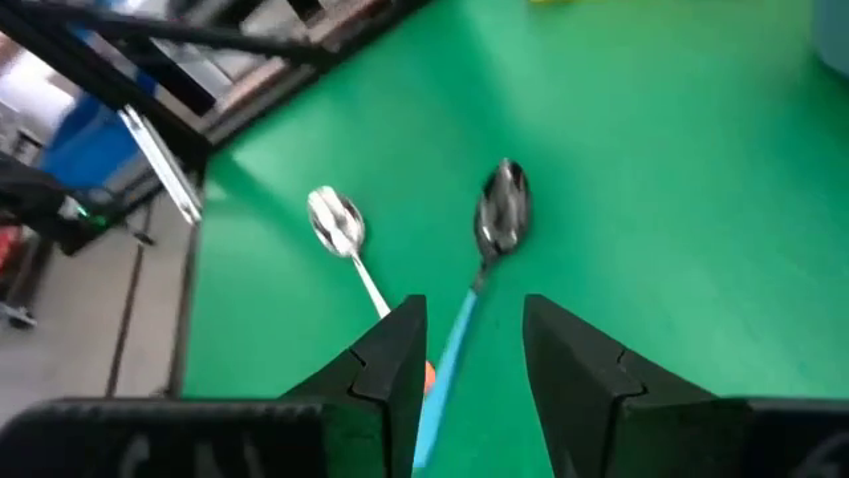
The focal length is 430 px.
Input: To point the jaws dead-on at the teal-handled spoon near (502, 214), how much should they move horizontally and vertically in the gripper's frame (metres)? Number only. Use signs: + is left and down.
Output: -0.036, 0.025
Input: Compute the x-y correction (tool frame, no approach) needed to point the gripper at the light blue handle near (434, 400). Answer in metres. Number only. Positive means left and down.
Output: 0.008, 0.128
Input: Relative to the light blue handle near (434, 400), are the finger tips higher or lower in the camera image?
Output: higher
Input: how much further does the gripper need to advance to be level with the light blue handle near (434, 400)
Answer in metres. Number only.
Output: 0.118
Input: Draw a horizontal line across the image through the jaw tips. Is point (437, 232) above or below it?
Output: above
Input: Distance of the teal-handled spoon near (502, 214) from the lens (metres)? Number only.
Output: 0.280
